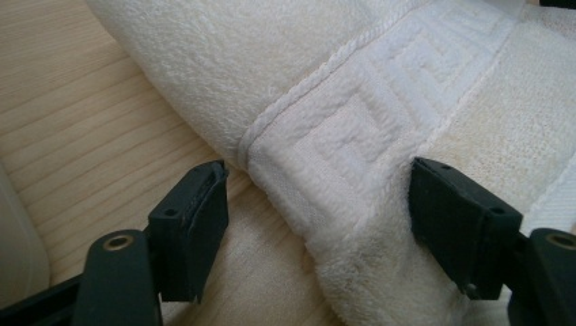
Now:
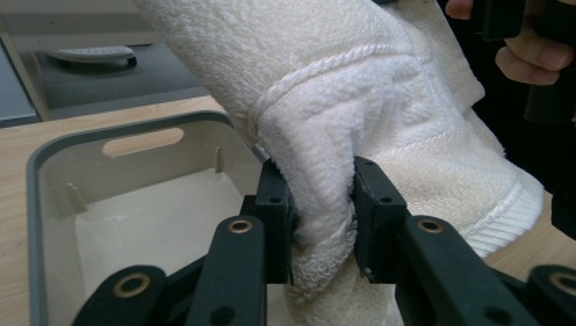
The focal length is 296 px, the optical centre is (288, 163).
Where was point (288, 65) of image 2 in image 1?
moved
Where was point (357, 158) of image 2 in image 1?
moved
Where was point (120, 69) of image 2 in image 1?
out of view
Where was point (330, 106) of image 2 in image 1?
moved
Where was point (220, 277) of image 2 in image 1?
on the gripper
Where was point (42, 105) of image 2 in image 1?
out of view
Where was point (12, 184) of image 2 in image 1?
out of view
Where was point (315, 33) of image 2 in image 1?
moved
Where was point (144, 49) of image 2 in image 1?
out of view
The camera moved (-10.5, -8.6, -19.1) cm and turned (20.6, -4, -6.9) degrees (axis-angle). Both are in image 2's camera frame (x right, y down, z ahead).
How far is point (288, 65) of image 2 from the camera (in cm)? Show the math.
Match in image 1: it moved, so can't triangulate
Depth ≈ 8.6 cm
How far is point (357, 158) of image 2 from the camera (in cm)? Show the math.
Match in image 1: it moved, so can't triangulate
Depth ≈ 10.1 cm
